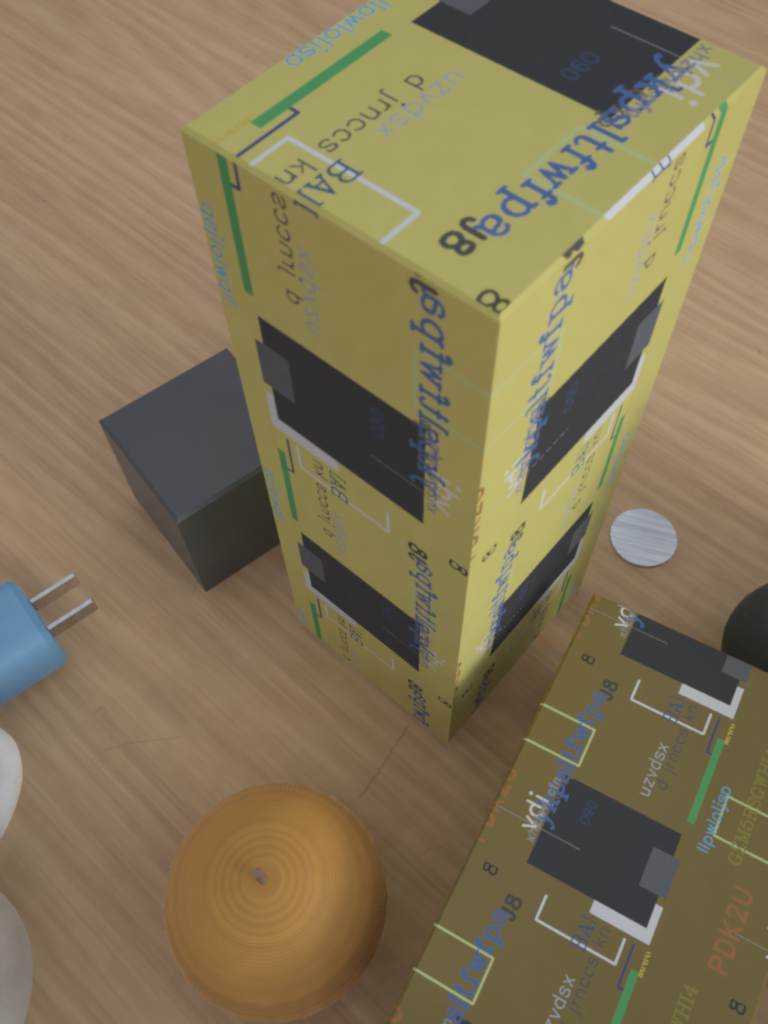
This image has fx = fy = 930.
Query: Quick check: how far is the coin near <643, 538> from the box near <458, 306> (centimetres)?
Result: 22.6 centimeters
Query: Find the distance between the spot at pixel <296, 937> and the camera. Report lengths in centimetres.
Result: 22.9 centimeters
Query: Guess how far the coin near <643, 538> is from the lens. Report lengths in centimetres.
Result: 34.2 centimeters
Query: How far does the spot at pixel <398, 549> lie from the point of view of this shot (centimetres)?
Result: 21.9 centimeters
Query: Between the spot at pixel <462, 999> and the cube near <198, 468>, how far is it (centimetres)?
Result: 17.4 centimeters
